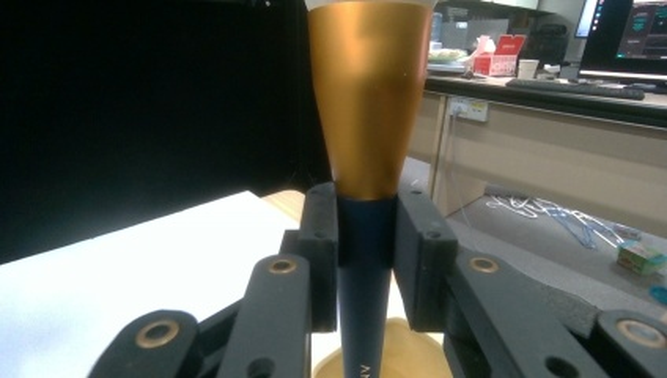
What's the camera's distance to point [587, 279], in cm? 149.0 centimeters
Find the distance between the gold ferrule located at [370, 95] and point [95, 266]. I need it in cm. 47.3 centimeters
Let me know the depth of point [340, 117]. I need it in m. 0.081 meters
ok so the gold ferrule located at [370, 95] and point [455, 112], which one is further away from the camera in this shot point [455, 112]
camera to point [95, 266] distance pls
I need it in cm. 42.0 centimeters
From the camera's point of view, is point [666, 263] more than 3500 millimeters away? no
